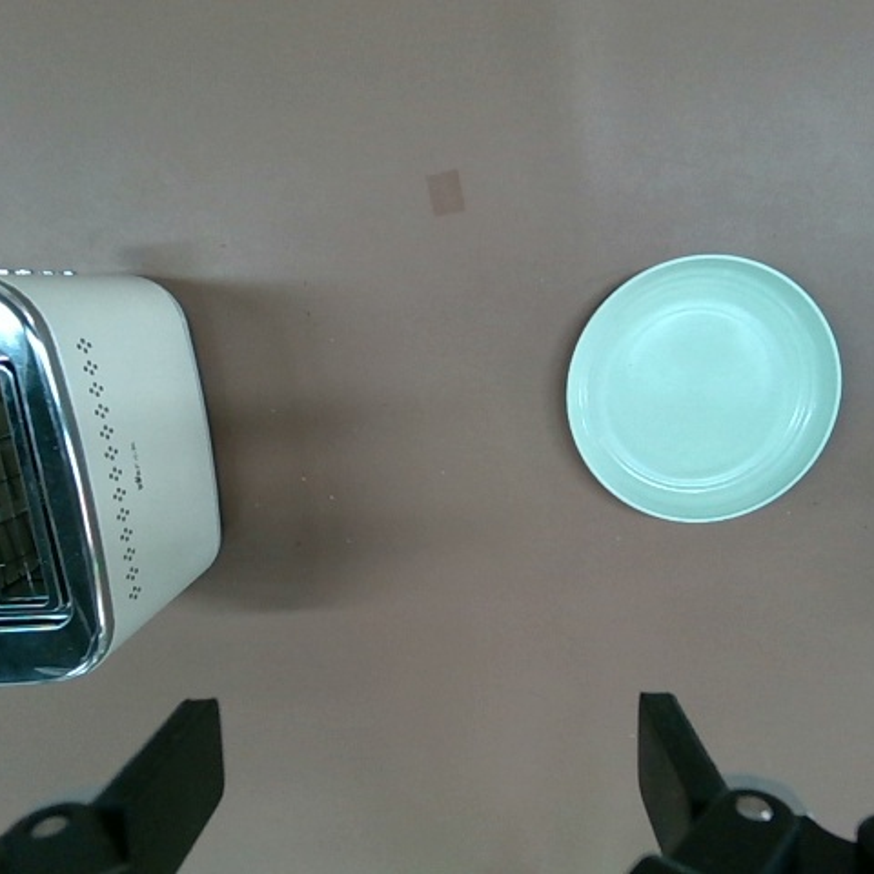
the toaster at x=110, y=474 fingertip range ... 13.4in
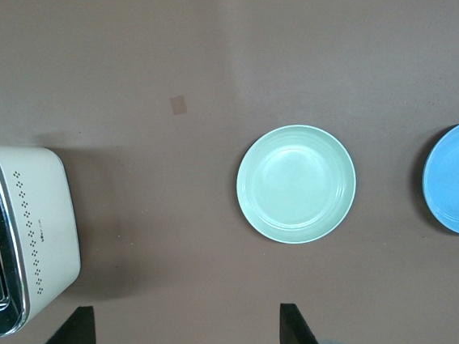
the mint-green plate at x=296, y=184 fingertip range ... 16.3in
